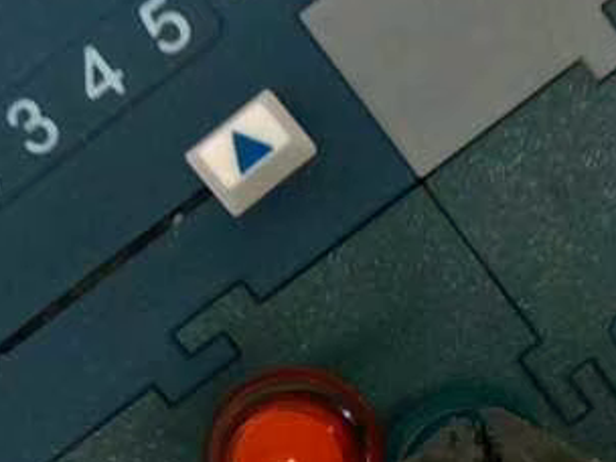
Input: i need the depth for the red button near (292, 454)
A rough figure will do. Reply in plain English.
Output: I'd estimate 16 centimeters.
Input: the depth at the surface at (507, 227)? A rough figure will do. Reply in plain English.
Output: Depth: 16 centimeters.
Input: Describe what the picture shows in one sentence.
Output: A close-up, tilted view of a dark panel with a white slider knob marked with a blue triangle, the printed numbers 3, 4 and 5, a round red button, and puzzle-like seams between grey and greenish sections.
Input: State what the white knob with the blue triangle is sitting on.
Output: The white knob is on the dark blue panel, at the end of a black slot.
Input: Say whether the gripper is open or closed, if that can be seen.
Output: Can't tell from this view.
